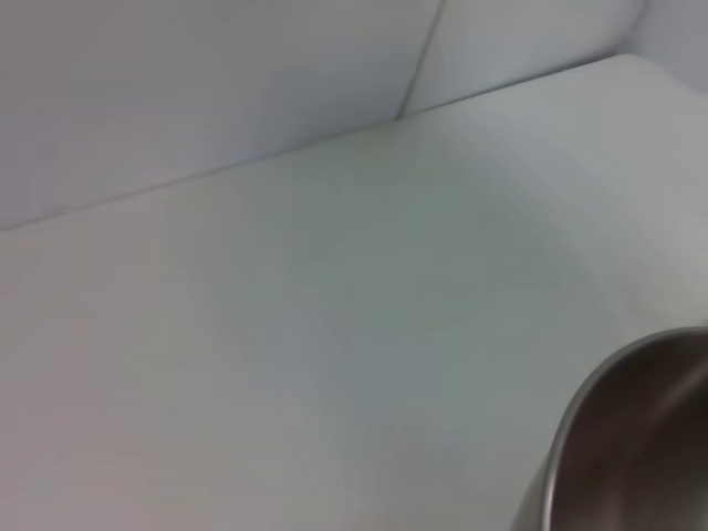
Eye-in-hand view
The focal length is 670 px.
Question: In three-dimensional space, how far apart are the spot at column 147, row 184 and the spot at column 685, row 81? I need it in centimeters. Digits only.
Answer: 61.9

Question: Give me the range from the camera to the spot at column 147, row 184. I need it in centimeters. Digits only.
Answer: 41.3

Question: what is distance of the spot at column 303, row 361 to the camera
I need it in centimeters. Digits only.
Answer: 35.3

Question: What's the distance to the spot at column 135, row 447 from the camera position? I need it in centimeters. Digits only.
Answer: 30.1

